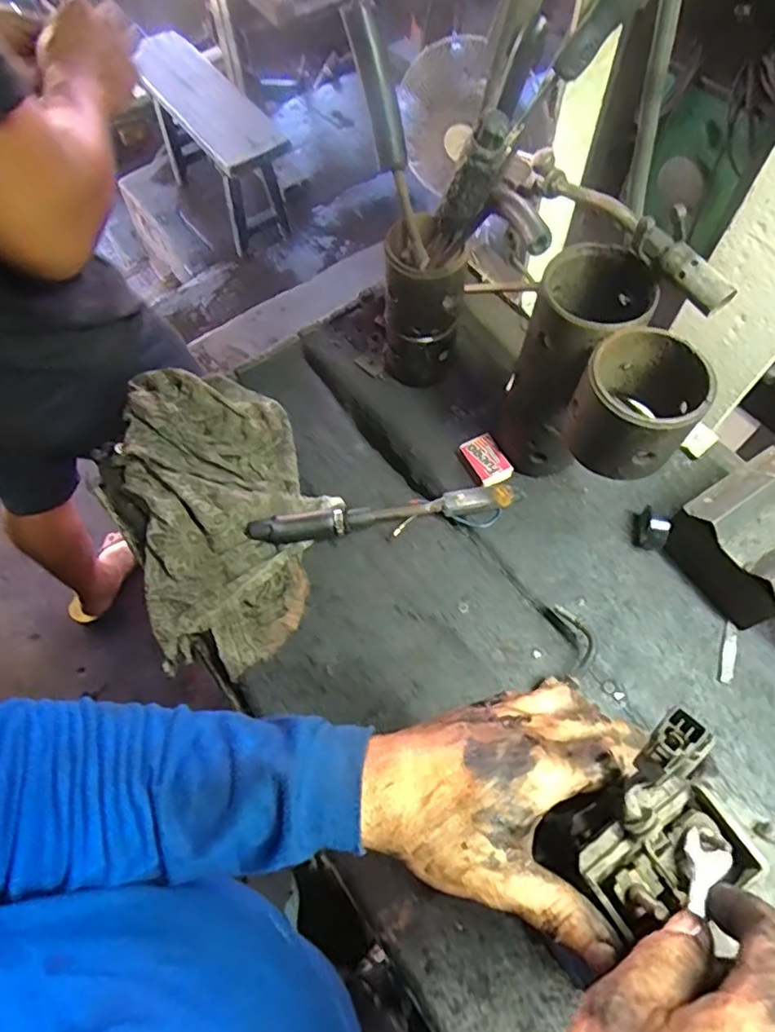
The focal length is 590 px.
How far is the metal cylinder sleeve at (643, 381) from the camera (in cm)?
45.5
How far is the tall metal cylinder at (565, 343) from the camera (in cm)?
55.7
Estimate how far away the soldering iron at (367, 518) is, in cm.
61.7
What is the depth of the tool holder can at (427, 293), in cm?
63.9
